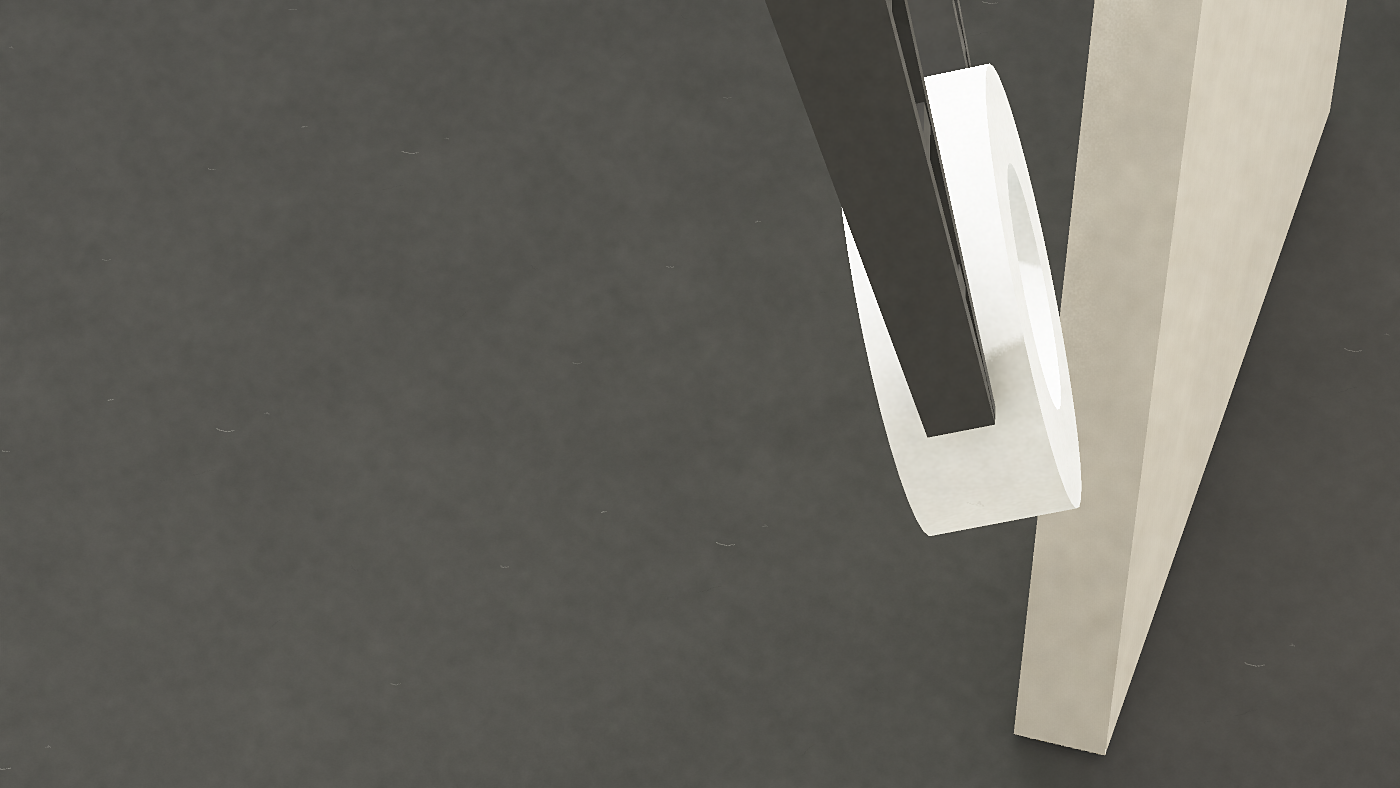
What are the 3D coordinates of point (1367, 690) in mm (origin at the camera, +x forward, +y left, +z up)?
(2030, -330, -146)

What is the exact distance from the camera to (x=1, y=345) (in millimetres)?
2213

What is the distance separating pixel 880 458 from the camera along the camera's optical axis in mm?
2162

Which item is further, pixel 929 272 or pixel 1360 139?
pixel 1360 139

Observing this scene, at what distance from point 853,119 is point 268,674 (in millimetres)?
1577

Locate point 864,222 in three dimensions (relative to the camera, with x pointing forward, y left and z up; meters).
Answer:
(0.471, -0.019, 0.020)

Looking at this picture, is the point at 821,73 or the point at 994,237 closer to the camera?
the point at 821,73

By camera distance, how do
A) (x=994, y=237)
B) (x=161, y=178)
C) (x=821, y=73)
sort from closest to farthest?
(x=821, y=73)
(x=994, y=237)
(x=161, y=178)

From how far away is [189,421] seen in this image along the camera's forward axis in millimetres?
2166

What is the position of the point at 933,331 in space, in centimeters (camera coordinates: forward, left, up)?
(48.4, -2.7, 0.7)

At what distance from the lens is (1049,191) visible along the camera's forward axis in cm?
236.3

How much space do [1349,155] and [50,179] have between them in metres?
0.752

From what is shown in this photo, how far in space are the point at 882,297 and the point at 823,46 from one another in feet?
0.128

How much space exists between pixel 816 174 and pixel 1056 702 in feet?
1.622

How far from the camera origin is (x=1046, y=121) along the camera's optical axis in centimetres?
242.0

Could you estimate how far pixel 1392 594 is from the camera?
2089mm

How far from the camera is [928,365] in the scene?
0.488 m

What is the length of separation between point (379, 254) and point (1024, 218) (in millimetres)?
1770

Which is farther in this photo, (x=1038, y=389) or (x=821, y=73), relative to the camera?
(x=1038, y=389)

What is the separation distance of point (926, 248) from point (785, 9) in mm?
40

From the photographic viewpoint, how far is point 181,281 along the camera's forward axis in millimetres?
2264

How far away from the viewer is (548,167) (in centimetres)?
236.4

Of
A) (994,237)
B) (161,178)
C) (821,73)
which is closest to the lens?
(821,73)
